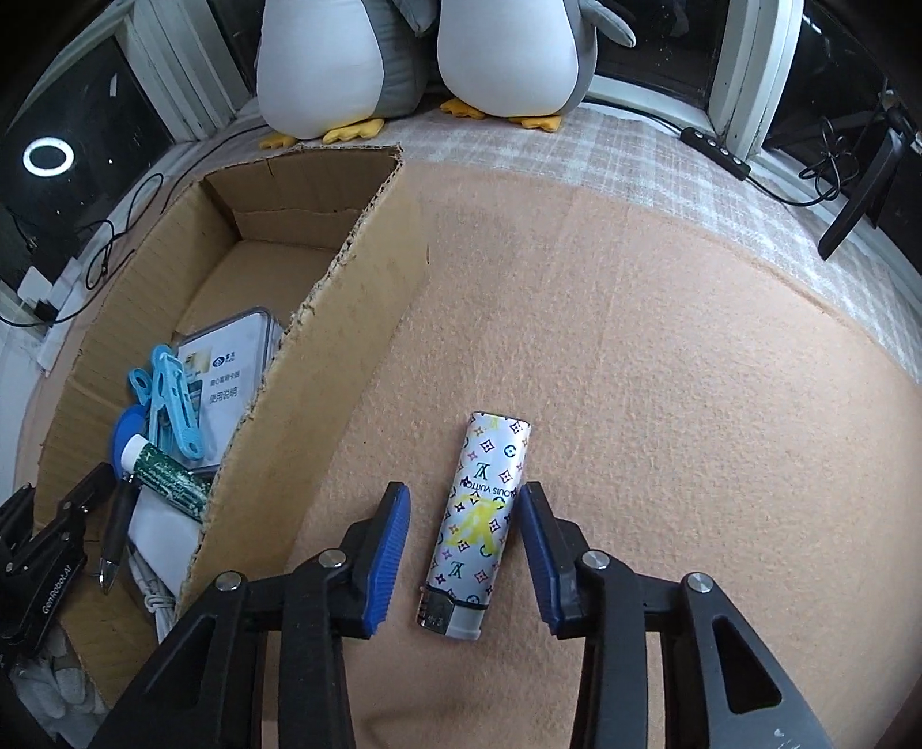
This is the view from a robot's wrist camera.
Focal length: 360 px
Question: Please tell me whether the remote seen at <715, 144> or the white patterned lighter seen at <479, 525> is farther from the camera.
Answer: the remote

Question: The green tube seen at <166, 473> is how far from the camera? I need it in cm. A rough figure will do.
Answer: 10 cm

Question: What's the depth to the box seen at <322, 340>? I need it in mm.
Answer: 96 mm

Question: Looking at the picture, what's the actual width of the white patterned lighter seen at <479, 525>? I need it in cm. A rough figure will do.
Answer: 2 cm

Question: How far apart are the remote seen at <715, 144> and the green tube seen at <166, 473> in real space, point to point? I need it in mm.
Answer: 426 mm

